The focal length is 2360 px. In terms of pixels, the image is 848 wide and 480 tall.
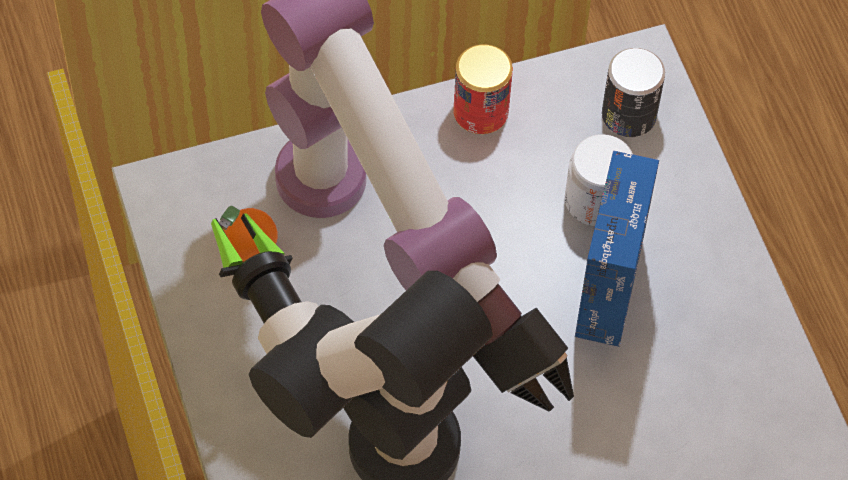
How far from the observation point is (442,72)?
3.640 metres

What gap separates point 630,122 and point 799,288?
0.844 m

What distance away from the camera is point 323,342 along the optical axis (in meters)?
2.655

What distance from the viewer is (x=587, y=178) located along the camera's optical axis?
298.4 centimetres

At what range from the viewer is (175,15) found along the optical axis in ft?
10.810

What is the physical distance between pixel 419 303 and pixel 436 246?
143 mm

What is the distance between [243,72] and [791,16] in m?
1.118

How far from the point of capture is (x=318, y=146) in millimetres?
2957

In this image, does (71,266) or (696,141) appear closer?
(696,141)

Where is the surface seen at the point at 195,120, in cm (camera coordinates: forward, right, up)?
(353.6, -34.3, 17.9)

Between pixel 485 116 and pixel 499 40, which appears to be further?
pixel 499 40

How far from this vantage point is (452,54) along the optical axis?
360.6cm

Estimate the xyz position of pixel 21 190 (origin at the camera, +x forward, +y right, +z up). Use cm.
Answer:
(389.9, -66.5, 8.2)

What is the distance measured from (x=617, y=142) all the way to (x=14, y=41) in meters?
1.421

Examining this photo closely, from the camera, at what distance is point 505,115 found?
3.122m

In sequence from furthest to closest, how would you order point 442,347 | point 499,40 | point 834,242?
point 834,242 > point 499,40 > point 442,347

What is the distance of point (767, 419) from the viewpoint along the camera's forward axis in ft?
9.625

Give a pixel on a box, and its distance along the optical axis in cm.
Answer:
(616, 248), 281.9 cm
